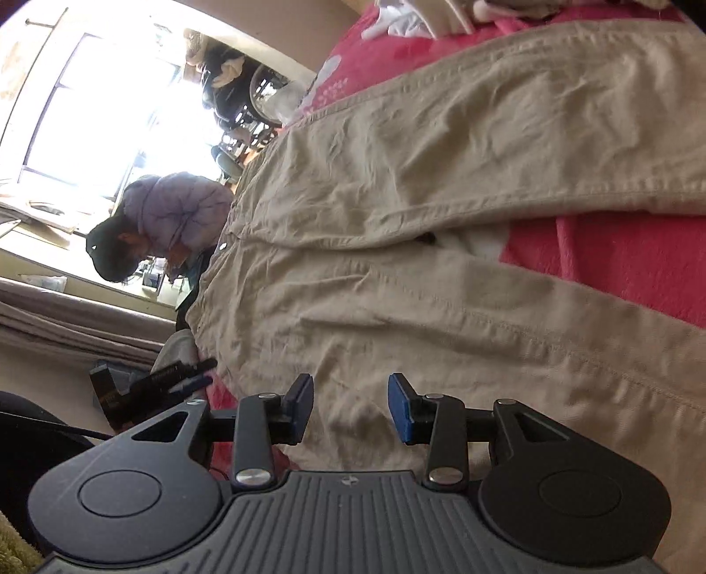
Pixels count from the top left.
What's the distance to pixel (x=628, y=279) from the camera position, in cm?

about 13.1 cm

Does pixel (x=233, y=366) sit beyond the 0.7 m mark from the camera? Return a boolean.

false

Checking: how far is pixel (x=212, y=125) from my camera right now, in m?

about 1.784 m

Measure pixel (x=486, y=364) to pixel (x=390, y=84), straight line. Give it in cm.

about 37.5 cm

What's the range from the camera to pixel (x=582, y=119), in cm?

about 16.2 cm

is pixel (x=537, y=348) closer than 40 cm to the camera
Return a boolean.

true

